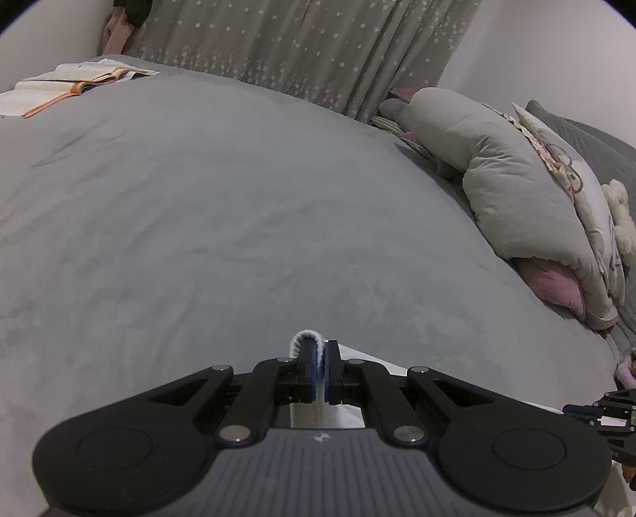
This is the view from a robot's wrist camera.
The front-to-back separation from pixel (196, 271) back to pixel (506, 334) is 11.8 centimeters.
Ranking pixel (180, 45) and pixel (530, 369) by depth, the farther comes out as pixel (180, 45).
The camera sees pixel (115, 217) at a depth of 21.1 centimeters.
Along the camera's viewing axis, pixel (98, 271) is 16.7 centimeters out.
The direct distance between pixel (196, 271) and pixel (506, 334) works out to 36.4 centimeters.
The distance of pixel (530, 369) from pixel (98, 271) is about 45.8 centimeters.
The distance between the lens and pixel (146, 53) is 140.3 centimeters.
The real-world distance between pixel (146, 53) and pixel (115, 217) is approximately 226.9 centimeters.
